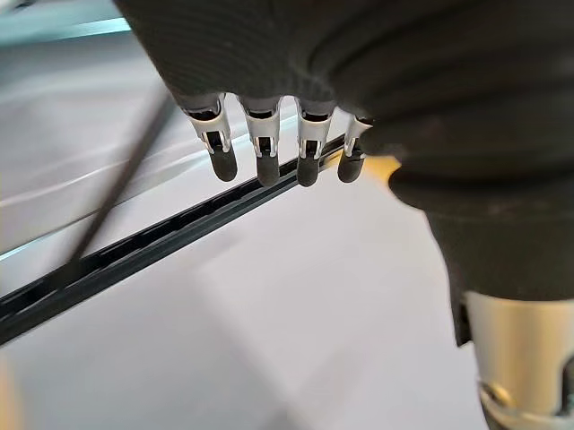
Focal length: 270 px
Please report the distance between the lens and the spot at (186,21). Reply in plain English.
It's 0.053 m away.
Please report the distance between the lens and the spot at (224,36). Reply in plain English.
It's 0.089 m away.
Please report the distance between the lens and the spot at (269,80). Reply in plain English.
It's 0.059 m away.
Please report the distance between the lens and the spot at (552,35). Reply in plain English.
It's 0.029 m away.
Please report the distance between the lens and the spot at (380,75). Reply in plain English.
It's 0.064 m away.
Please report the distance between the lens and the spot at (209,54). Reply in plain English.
It's 0.096 m away.
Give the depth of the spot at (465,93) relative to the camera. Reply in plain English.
0.046 m, roughly.
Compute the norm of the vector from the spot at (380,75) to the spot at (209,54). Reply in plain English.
It comes to 0.066 m.
